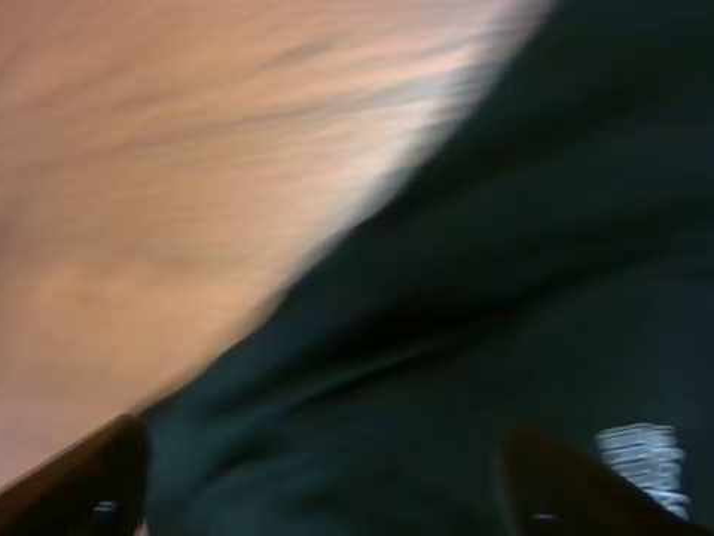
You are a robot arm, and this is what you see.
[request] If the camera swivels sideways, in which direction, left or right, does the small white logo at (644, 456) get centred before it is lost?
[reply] right
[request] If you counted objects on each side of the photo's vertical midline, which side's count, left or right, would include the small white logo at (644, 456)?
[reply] right
